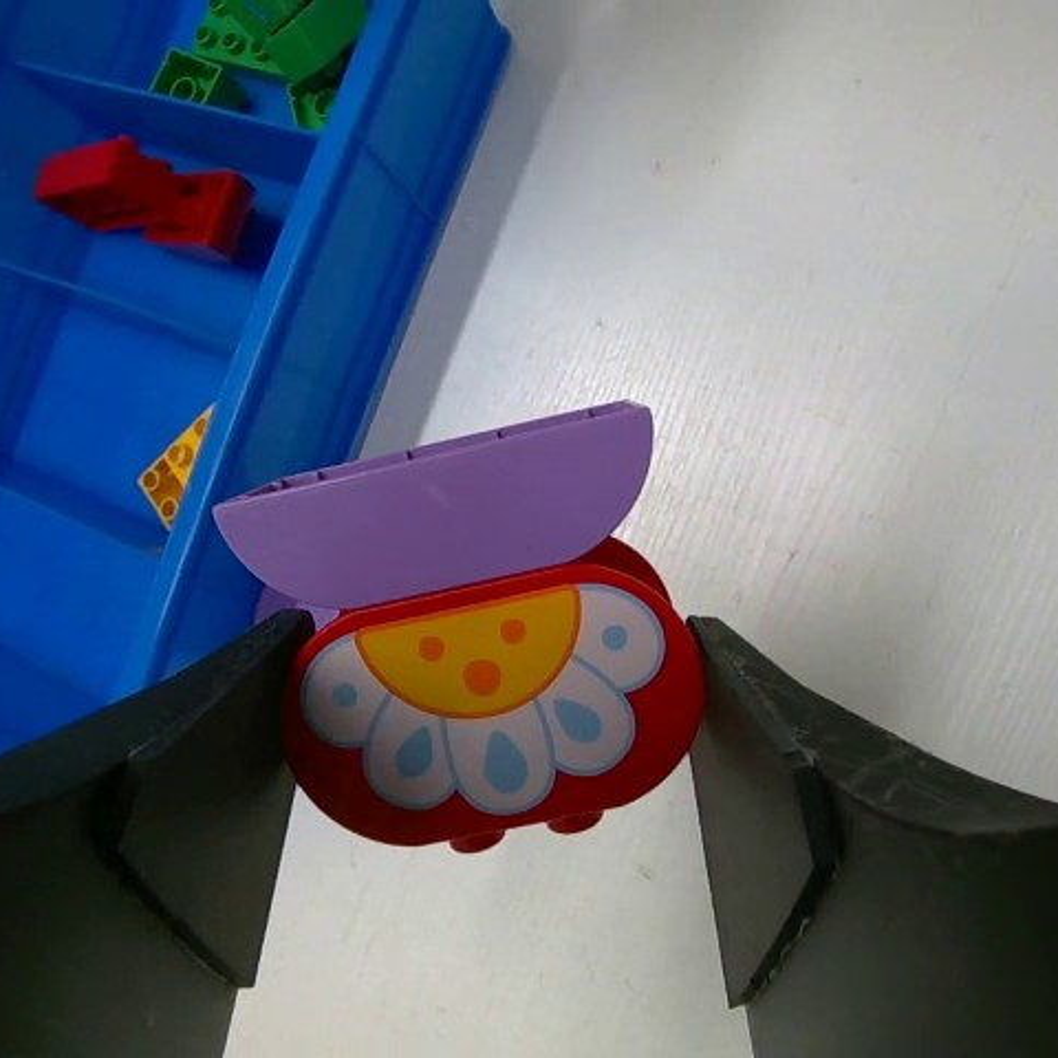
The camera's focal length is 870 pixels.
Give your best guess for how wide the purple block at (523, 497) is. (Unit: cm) The true width of the purple block at (523, 497) is 2.0 centimeters.
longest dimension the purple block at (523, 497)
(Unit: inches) The true length of the purple block at (523, 497), not its pixel size, is 2.3 inches.
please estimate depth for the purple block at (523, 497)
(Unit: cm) The distance from the camera to the purple block at (523, 497) is 12.2 centimeters.
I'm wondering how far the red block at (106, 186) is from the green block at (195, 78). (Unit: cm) Straight-line distance, the green block at (195, 78) to the red block at (106, 186): 7.6 centimeters.
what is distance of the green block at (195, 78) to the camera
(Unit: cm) The estimated depth of the green block at (195, 78) from the camera is 38.6 centimeters.
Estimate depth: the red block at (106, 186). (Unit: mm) The depth of the red block at (106, 186) is 351 millimeters.
